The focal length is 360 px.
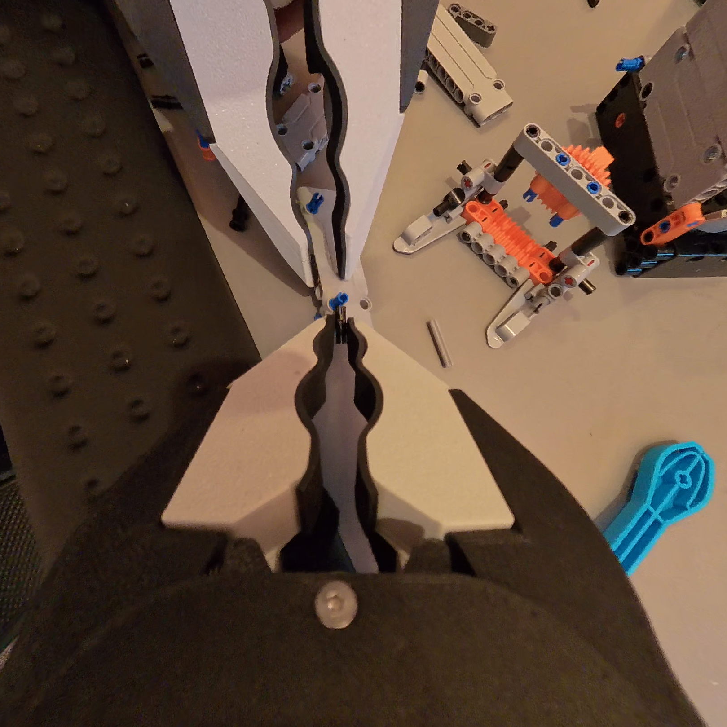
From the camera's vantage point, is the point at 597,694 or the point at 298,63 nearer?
the point at 597,694

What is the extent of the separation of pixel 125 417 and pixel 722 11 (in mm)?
272

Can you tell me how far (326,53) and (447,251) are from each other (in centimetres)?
10.3

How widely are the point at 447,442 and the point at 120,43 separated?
25.0cm

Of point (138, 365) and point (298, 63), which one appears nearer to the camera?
point (138, 365)

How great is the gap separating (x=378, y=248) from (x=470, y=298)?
5.2cm

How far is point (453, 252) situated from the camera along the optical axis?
18.6 cm

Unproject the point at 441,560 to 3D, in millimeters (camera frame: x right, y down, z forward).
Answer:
(12, 31, 59)

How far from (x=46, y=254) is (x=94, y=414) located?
72 mm

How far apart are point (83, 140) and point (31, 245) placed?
0.178ft

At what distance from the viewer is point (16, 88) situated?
0.154 meters

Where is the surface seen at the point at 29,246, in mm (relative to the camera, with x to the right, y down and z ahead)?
(-140, -49, 141)

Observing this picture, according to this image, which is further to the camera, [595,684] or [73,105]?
[73,105]

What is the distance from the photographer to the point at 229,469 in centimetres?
7.2

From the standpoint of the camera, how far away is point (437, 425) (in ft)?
0.280

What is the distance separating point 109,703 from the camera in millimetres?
40

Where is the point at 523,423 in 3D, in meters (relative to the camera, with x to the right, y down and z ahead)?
(0.073, 0.028, 0.173)

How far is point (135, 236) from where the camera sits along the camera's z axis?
148 millimetres

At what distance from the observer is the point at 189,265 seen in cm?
15.0

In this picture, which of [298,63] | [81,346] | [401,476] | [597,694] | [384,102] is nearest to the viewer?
[597,694]

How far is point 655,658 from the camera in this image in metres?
0.052

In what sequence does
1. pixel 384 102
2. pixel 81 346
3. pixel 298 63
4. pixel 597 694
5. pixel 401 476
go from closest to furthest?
pixel 597 694 → pixel 401 476 → pixel 384 102 → pixel 81 346 → pixel 298 63

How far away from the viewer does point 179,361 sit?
0.462 feet
